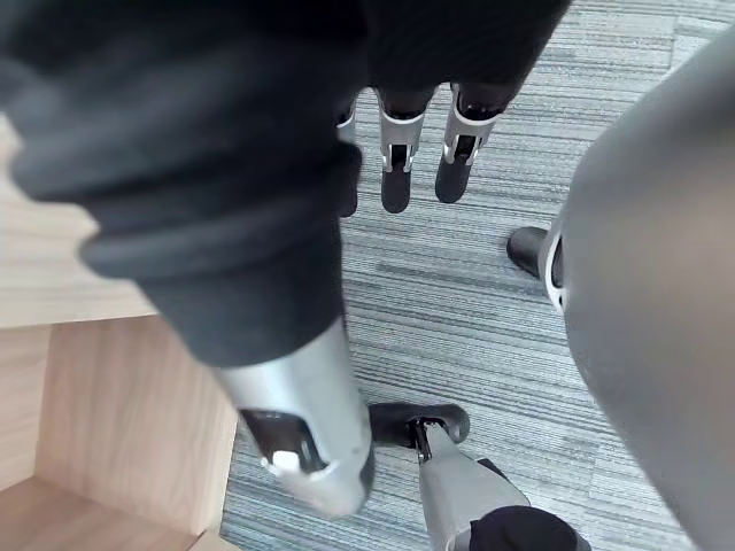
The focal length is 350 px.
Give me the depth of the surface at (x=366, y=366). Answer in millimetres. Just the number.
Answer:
608
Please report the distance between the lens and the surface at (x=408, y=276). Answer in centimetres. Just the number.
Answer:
59.6
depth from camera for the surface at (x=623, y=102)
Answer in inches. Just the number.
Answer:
20.7
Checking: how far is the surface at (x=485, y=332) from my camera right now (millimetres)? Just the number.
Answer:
572
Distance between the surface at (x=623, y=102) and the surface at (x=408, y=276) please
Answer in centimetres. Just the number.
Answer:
42.0
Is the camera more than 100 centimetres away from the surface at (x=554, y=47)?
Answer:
no
